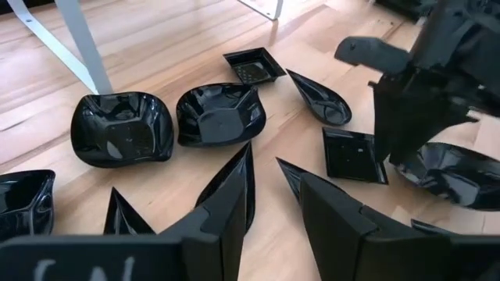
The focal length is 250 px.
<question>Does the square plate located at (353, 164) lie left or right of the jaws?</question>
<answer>Right</answer>
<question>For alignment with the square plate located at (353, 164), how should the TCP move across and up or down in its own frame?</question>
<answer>Right 3.7 in / down 2.1 in</answer>
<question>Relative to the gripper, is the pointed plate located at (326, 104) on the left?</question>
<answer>No</answer>
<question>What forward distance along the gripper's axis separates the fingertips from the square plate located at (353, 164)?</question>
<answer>Around 5.6 in</answer>
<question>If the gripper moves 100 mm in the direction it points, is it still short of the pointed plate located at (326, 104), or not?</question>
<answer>Yes</answer>
